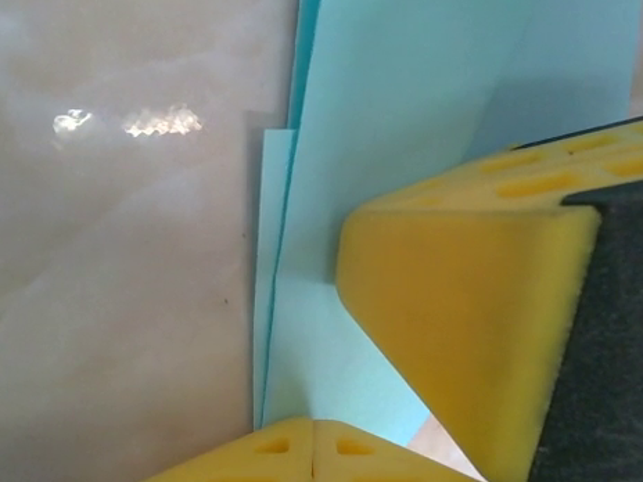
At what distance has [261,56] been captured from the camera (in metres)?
0.077

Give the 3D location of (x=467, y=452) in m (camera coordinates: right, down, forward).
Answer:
(0.016, 0.024, 0.061)

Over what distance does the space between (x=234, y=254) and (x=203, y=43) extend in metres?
0.029

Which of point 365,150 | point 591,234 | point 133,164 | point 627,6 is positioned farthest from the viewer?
point 627,6

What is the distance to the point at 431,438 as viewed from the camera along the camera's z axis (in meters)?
0.116

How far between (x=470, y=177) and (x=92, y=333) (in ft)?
0.194

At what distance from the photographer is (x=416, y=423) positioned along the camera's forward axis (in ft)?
0.367

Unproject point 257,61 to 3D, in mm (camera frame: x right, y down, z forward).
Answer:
(-9, -25, 77)

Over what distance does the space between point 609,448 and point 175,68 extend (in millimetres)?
65

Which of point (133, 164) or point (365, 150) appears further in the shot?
point (365, 150)

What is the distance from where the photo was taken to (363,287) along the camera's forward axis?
8.1 centimetres

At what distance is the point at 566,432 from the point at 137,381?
5.4cm

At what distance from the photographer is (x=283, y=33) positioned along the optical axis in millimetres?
78

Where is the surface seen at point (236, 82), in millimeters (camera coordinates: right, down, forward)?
(-12, -22, 75)

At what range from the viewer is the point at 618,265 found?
0.047 m

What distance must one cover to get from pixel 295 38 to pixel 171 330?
0.046 metres

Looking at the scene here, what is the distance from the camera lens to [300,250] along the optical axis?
8.6cm

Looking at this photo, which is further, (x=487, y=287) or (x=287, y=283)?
(x=287, y=283)

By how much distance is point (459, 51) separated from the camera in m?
0.097

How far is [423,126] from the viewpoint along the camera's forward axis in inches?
3.78

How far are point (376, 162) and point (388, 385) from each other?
43mm

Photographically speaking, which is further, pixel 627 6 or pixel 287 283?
pixel 627 6

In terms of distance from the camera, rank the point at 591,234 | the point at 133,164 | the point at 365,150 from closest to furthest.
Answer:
the point at 591,234
the point at 133,164
the point at 365,150
